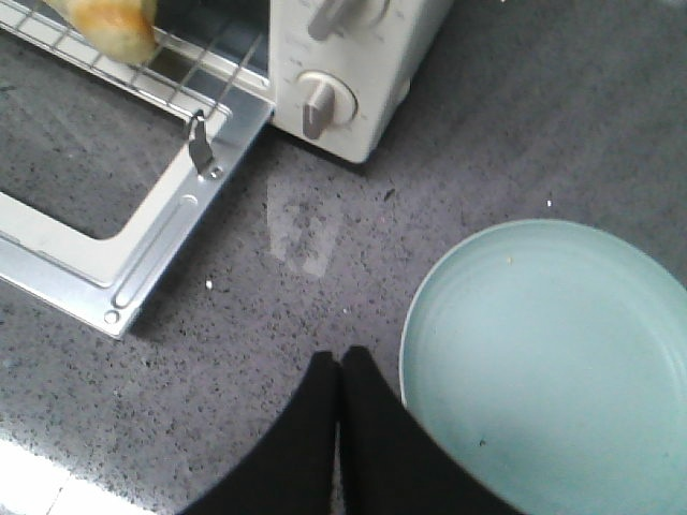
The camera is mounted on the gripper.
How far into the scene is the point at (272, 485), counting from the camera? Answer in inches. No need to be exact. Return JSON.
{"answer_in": 3}

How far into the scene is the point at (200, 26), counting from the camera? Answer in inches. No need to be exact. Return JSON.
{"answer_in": 13}

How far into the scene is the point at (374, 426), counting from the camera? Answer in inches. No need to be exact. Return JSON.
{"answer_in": 3}

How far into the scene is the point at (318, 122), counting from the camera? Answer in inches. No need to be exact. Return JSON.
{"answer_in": 11}

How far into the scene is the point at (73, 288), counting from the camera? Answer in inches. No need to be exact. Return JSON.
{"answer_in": 11}

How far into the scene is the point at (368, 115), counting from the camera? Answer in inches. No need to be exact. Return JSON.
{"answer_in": 11}

